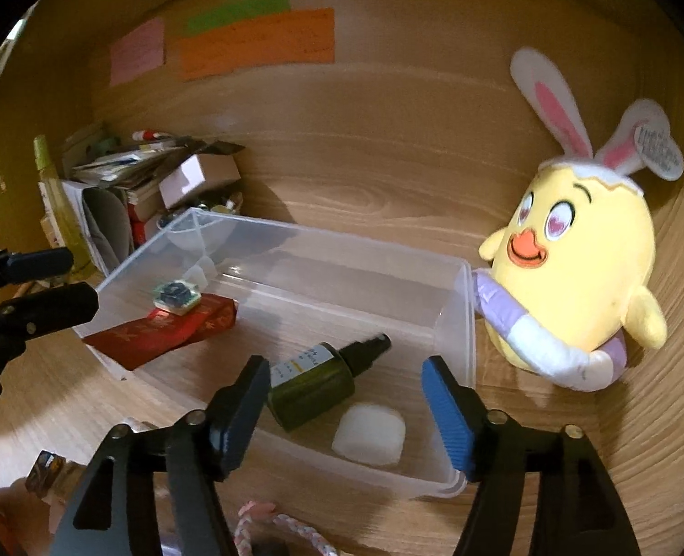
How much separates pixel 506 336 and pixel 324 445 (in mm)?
135

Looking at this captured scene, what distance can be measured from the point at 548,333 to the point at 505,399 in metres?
0.080

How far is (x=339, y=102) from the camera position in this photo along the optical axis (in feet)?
0.796

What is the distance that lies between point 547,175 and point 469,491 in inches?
9.02

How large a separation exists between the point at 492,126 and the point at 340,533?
341mm

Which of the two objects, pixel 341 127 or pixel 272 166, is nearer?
pixel 341 127

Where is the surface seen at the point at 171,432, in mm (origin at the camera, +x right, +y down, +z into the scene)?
(-49, 43, 61)

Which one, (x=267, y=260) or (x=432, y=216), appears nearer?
(x=267, y=260)

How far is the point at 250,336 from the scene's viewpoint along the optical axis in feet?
0.752

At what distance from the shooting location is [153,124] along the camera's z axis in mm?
300

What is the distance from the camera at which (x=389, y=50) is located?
0.647ft

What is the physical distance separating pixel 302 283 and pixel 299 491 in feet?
0.574

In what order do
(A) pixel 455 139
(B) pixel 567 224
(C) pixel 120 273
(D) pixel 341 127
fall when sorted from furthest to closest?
(D) pixel 341 127 → (A) pixel 455 139 → (C) pixel 120 273 → (B) pixel 567 224

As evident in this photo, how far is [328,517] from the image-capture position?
0.402ft

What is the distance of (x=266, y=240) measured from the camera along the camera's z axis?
0.238 metres

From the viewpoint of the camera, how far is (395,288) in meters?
0.230

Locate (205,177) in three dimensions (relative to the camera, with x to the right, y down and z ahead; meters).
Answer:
(-0.141, -0.106, 0.257)

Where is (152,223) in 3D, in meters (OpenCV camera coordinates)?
(-0.231, -0.070, 0.284)

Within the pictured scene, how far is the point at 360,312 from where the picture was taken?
0.255 meters

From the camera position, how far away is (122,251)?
0.894ft

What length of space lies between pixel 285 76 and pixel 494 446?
0.328m

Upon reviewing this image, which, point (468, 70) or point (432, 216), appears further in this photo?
point (432, 216)

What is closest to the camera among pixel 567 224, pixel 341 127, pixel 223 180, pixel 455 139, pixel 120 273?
pixel 567 224
